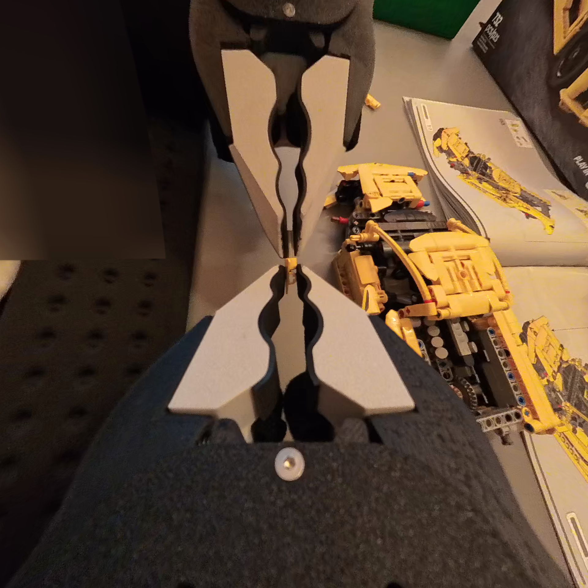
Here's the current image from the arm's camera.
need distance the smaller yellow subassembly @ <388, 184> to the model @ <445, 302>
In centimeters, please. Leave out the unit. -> 12.5
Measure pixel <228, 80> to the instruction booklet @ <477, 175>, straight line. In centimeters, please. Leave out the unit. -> 32.1
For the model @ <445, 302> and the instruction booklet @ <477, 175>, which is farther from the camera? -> instruction booklet
